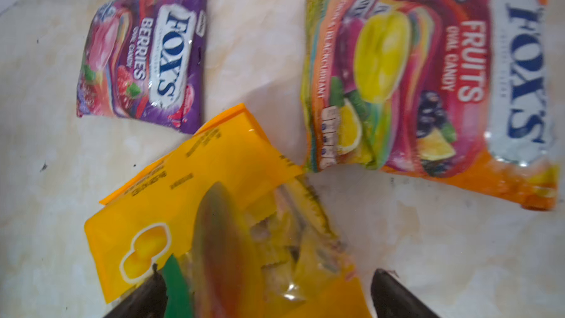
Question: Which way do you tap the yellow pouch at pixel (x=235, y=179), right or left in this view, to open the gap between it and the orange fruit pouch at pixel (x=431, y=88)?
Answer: Left.

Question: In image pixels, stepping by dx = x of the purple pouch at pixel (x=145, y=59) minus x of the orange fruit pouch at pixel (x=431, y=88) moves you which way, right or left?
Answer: Left.

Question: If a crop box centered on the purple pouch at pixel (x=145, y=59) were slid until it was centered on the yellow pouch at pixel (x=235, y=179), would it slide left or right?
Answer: Right.

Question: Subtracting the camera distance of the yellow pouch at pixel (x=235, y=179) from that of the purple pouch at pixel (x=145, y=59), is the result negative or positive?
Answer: Positive.

